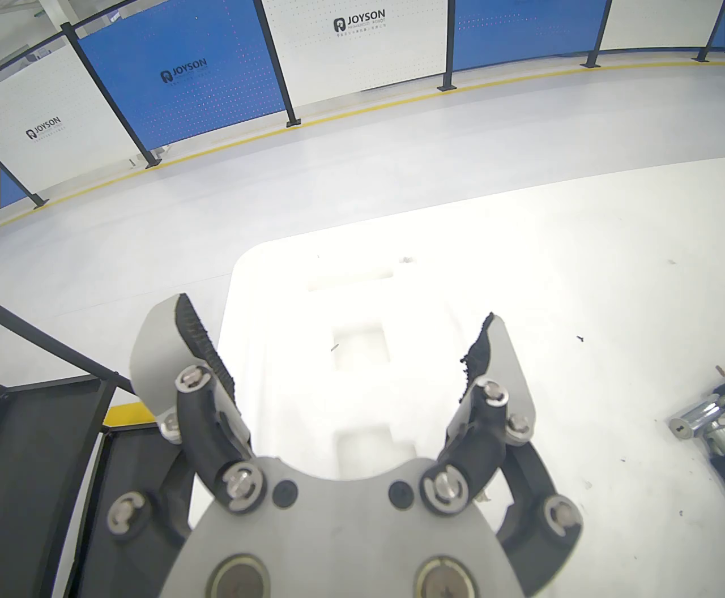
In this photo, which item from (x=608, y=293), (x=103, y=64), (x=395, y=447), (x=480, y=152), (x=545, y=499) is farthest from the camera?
(x=103, y=64)

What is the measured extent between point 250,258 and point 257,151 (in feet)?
7.760

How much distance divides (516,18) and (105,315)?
3.665 metres

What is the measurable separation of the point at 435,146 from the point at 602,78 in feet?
6.258

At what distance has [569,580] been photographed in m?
0.146

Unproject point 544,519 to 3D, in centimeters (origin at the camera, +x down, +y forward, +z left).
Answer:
(5.3, 6.2, -4.9)

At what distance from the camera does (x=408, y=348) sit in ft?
0.741

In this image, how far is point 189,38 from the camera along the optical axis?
1855 mm

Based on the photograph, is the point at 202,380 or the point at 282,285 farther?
the point at 282,285

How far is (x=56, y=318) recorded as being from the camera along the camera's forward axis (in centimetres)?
143.5

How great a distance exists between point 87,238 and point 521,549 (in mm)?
2775

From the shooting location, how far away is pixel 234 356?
0.243m

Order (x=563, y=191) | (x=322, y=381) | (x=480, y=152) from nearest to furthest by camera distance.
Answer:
1. (x=322, y=381)
2. (x=563, y=191)
3. (x=480, y=152)

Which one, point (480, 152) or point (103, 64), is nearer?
point (480, 152)

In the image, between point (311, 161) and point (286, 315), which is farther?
point (311, 161)

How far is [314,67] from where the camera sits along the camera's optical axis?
2.145 m

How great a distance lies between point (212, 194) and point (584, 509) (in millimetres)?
2290

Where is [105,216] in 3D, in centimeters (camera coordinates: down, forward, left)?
(-70.0, 207.8, 194.5)

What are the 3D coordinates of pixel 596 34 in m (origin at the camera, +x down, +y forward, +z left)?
(-2.434, 2.097, -2.265)

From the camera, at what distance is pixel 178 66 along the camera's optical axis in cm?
197.7

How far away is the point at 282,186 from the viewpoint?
1810 mm

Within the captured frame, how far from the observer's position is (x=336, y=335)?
0.248m

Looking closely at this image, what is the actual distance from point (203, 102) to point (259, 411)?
9.597 ft
